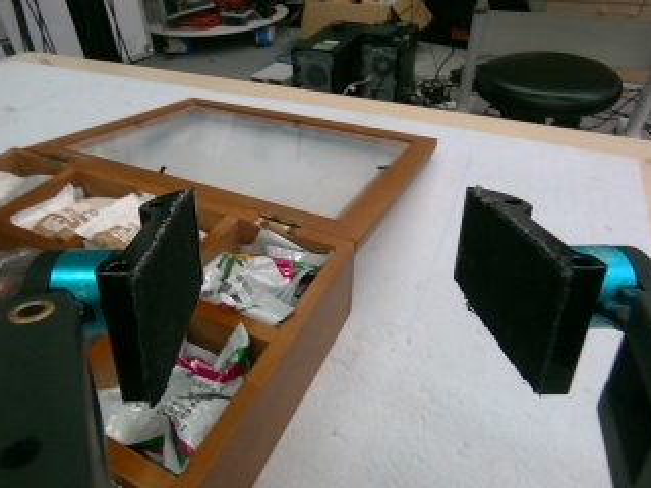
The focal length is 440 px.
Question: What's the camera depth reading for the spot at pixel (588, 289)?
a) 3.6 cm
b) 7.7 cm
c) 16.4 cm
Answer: b

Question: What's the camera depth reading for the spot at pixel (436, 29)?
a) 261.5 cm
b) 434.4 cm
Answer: a

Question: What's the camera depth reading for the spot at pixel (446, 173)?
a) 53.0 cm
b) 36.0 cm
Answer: b

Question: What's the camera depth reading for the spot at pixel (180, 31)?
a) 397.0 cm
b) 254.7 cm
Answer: b

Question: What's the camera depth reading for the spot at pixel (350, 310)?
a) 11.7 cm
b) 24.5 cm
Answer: b

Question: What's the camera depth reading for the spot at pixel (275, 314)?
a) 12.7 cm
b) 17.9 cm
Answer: b

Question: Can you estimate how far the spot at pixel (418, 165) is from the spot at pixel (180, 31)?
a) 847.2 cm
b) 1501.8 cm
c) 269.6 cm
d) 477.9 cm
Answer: c

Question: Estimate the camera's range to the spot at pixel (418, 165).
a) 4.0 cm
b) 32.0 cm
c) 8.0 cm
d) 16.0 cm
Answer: b

